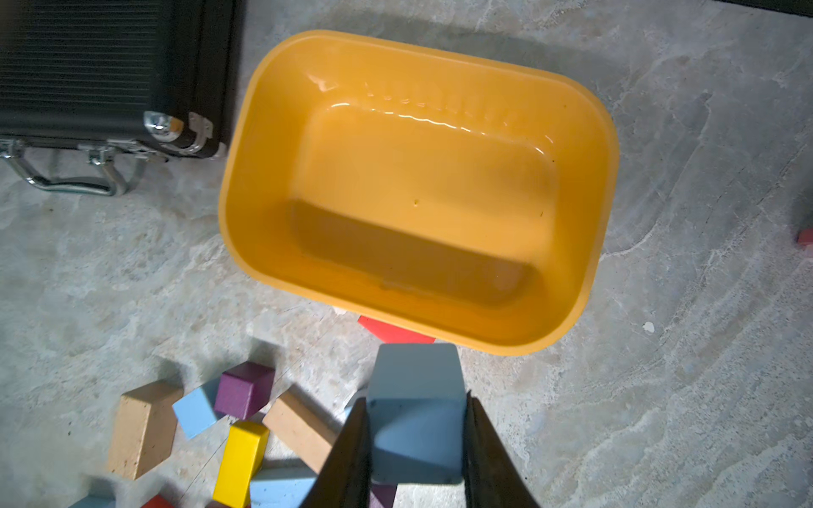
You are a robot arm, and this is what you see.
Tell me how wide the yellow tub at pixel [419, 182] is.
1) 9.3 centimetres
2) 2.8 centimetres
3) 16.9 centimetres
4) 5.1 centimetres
3
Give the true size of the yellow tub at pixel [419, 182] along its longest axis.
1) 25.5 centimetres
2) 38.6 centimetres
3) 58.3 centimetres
1
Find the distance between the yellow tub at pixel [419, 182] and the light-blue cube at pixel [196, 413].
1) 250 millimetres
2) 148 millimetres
1
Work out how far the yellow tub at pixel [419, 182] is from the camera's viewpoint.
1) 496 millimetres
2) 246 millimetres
2
